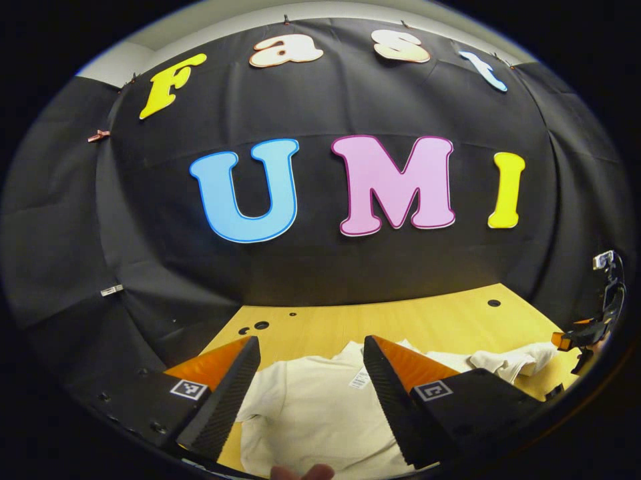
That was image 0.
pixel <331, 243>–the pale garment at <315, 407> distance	492 mm
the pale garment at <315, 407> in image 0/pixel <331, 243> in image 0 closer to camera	The pale garment at <315, 407> in image 0
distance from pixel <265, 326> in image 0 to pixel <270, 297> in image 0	119 mm
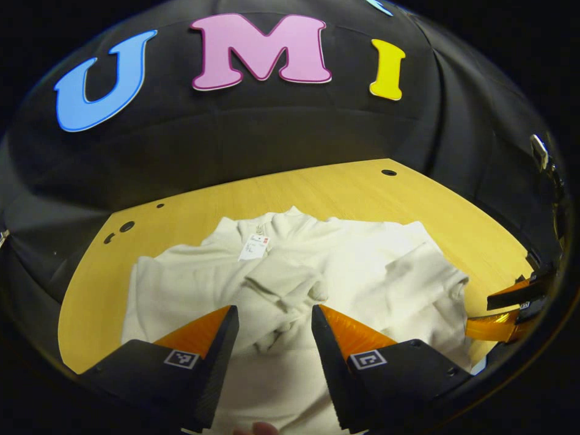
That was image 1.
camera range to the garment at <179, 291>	236 mm
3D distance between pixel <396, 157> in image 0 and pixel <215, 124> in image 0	526 mm
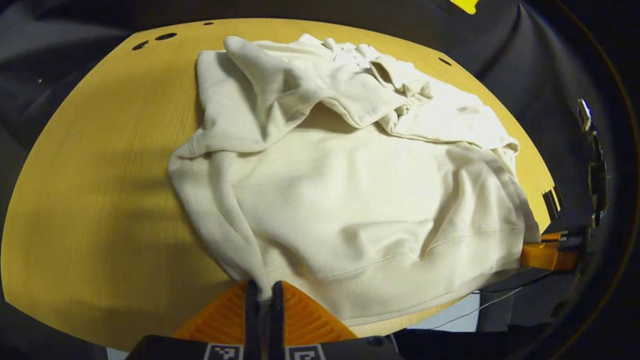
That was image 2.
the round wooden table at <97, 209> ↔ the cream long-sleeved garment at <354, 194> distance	230 mm
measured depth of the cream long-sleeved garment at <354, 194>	190 mm
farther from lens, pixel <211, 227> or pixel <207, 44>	Pixel <207, 44>
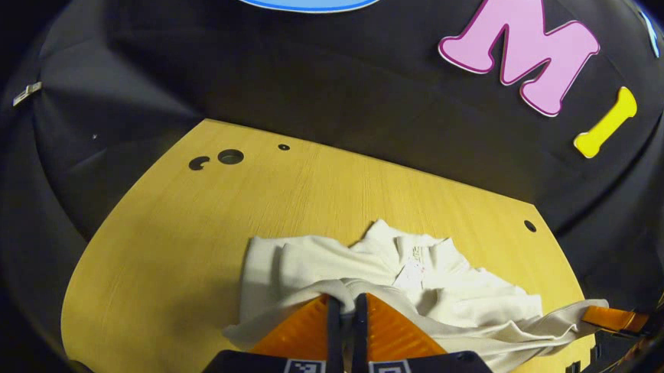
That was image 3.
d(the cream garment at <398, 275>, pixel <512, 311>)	235 mm
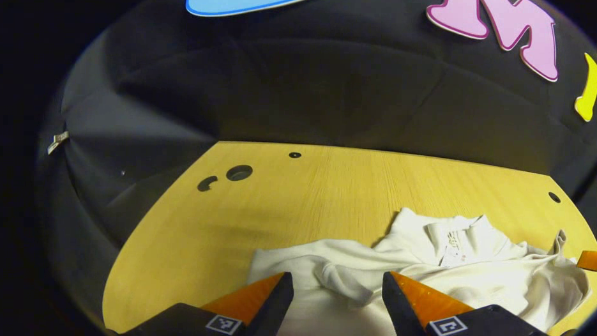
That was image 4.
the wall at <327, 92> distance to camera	360 mm
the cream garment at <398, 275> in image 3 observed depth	341 mm
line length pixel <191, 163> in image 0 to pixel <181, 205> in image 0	155 mm
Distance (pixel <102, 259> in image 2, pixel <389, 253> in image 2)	227 mm
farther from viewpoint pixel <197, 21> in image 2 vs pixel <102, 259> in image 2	Pixel <197, 21> in image 2
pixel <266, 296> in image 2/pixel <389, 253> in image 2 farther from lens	Pixel <389, 253> in image 2
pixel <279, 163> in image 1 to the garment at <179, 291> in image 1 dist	485 mm
